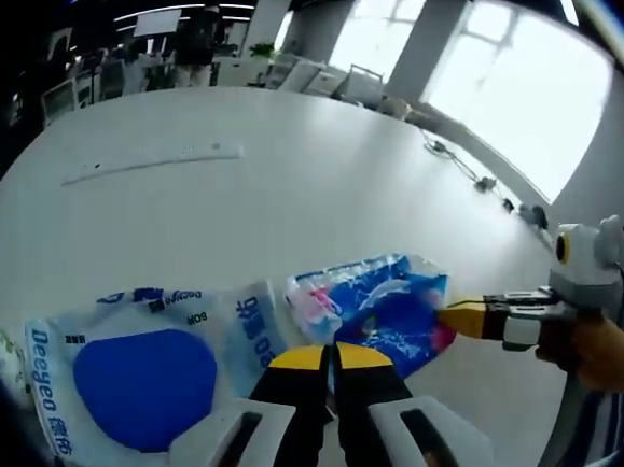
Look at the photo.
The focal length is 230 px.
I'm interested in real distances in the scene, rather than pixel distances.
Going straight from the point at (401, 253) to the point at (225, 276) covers 18.5cm.
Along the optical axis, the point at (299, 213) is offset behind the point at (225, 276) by 7.7cm.
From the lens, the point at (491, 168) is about 150.4cm away.
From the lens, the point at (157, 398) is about 8.1cm away.
